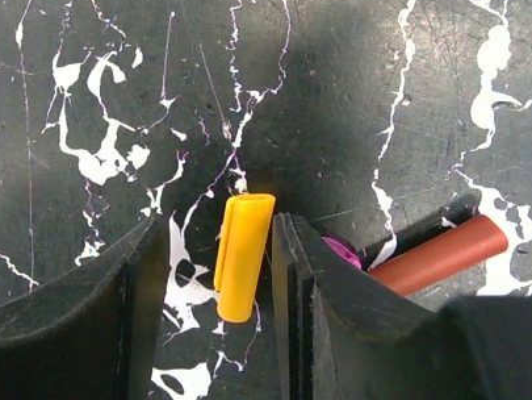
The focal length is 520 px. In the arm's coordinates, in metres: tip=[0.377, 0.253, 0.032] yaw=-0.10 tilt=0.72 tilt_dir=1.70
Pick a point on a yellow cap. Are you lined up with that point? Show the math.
Yellow cap: at (243, 255)
Spot straight below the gripper: (225, 214)
Gap right in the image ≈ 0.005 m
Gap up in the image ≈ -0.013 m
Image right, in the arm's axes = (cos(yaw), sin(yaw)) = (cos(-0.10), sin(-0.10)) = (0.995, -0.100)
Image up, in the arm's axes = (-sin(yaw), cos(yaw)) = (0.100, 0.995)
Move = gap right × image right + gap up × image up = 0.005 × (0.995, -0.100) + (-0.013) × (0.100, 0.995) = (0.004, -0.013) m
Target = tip + move = (0.377, 0.253) + (0.004, -0.013) = (0.381, 0.240) m
Distance to move = √(0.004² + (-0.013)²) = 0.014 m
Lined up (within 0.02 m)? 0.014 < 0.02, so yes
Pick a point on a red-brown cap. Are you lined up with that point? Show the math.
Red-brown cap: at (439, 255)
Spot straight below the gripper: (225, 214)
Gap right in the image ≈ 0.062 m
Gap up in the image ≈ -0.008 m
Image right, in the arm's axes = (cos(yaw), sin(yaw)) = (cos(-0.10), sin(-0.10)) = (0.995, -0.100)
Image up, in the arm's axes = (-sin(yaw), cos(yaw)) = (0.100, 0.995)
Move = gap right × image right + gap up × image up = 0.062 × (0.995, -0.100) + (-0.008) × (0.100, 0.995) = (0.061, -0.014) m
Target = tip + move = (0.377, 0.253) + (0.061, -0.014) = (0.438, 0.239) m
Distance to move = √(0.061² + (-0.014)²) = 0.063 m
Lined up (within 0.02 m)? 0.063 ≥ 0.02, so no
